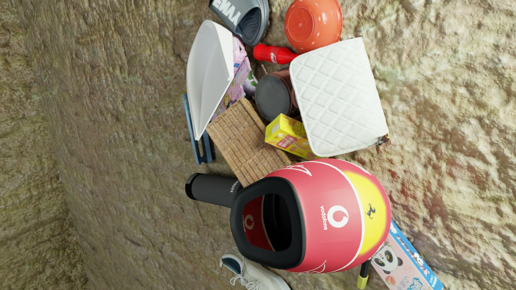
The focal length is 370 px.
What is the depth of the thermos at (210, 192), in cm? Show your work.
Edges: (187, 178), (240, 190)
True size across the view ≈ 14.9 cm
Size in the image = √((240 - 187)² + (190 - 178)²) = 54 px
Distance = focal length × true size / size in the image = 370 × 14.9 / 54 = 102.1 cm
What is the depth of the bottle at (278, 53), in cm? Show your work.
Edges: (253, 49), (297, 56)
True size across the view ≈ 9.5 cm
Size in the image = √((297 - 253)² + (56 - 49)²) = 45 px
Distance = focal length × true size / size in the image = 370 × 9.5 / 45 = 78.1 cm
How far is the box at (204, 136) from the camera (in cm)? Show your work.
Edges: (185, 93), (201, 163)
True size across the view ≈ 20.5 cm
Size in the image = √((201 - 185)² + (163 - 93)²) = 72 px
Distance = focal length × true size / size in the image = 370 × 20.5 / 72 = 105.3 cm
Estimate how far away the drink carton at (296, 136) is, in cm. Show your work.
Edges: (265, 132), (322, 157)
True size across the view ≈ 12.3 cm
Size in the image = √((322 - 265)² + (157 - 132)²) = 62 px
Distance = focal length × true size / size in the image = 370 × 12.3 / 62 = 73.4 cm
